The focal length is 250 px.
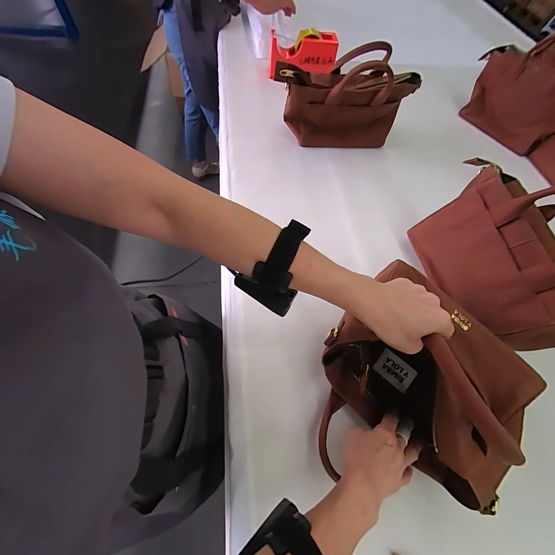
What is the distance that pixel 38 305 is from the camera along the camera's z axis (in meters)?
0.148

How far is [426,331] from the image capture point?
0.246m

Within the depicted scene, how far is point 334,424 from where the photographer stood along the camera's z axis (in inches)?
14.02

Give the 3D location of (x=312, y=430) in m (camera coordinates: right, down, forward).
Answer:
(0.051, 0.223, 0.367)

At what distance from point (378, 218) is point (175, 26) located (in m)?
1.130

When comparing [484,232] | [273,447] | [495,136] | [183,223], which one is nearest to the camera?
[183,223]

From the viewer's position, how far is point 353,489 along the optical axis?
257 millimetres

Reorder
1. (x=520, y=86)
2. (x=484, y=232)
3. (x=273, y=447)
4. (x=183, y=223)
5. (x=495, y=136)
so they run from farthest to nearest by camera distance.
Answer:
(x=495, y=136) → (x=520, y=86) → (x=484, y=232) → (x=273, y=447) → (x=183, y=223)

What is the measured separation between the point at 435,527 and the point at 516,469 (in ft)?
0.617

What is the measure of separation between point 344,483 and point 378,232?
0.650 metres

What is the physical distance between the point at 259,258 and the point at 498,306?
0.404 metres

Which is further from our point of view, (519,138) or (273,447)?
(519,138)

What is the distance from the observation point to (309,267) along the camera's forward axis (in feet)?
0.763

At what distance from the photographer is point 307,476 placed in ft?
1.119

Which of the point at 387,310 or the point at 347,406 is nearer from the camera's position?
the point at 387,310

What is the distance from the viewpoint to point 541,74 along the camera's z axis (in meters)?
0.708

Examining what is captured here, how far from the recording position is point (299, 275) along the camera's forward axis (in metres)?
0.231

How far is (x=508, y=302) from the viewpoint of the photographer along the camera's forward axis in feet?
1.251

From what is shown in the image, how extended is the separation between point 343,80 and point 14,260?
2.108 ft

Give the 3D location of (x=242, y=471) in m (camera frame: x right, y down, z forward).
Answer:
(-0.049, 0.269, 0.350)

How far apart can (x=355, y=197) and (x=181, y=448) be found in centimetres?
69.7

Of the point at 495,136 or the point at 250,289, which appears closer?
the point at 250,289

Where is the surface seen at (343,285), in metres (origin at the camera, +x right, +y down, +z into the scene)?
(0.061, 0.008, 0.233)
